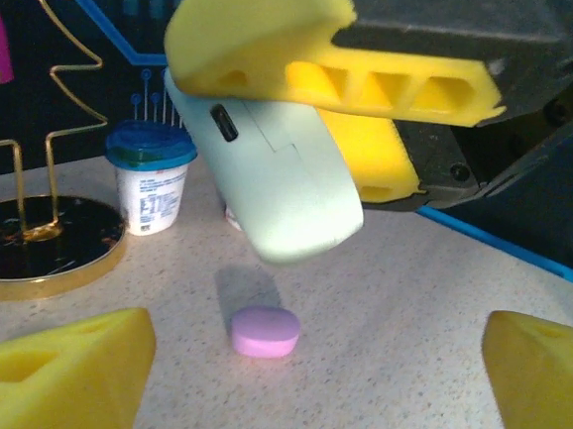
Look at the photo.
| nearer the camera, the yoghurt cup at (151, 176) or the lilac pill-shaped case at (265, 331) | The lilac pill-shaped case |
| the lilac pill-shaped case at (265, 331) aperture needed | 5.7 cm |
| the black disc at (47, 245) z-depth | 36.2 cm |
